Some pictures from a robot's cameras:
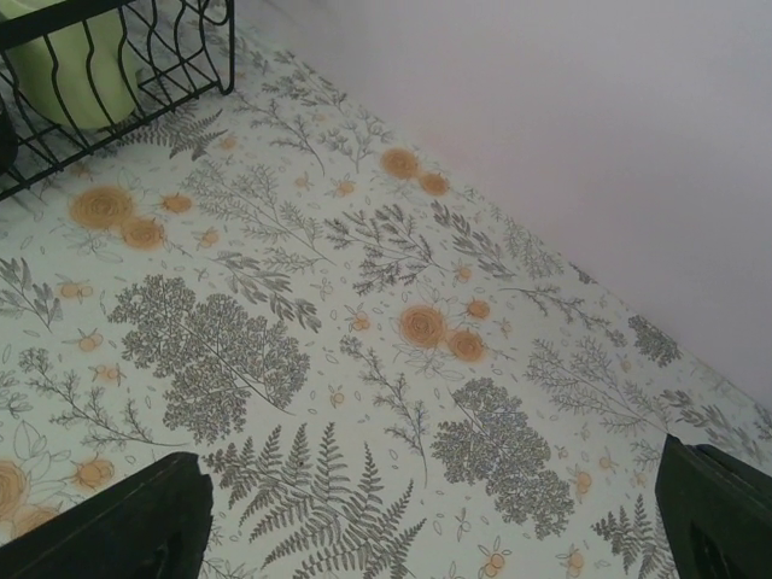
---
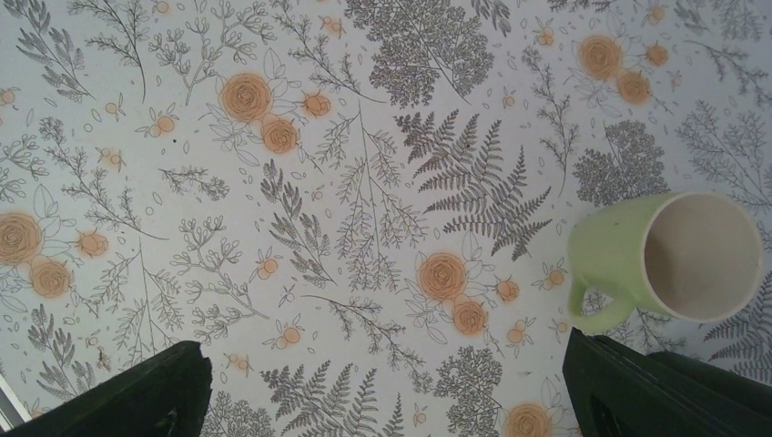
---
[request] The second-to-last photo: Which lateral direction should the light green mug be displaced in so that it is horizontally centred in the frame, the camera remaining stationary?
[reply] Right.
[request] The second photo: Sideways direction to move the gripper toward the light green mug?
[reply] Right.
